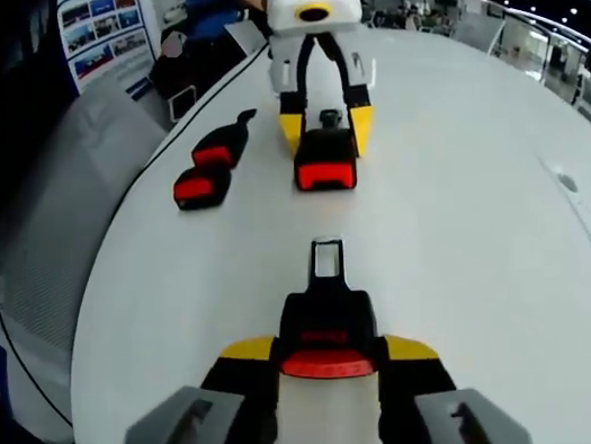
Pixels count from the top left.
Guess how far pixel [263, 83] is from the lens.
45.6 cm.
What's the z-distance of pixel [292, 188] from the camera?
21.6 cm.
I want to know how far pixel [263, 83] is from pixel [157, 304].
47.1 cm.
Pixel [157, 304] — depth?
16.5 cm.
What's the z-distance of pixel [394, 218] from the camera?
17.3 cm.
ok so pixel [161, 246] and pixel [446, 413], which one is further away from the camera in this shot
Pixel [161, 246].
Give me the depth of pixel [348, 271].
15.4 cm.
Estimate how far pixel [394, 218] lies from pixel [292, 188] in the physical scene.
9.4 cm.
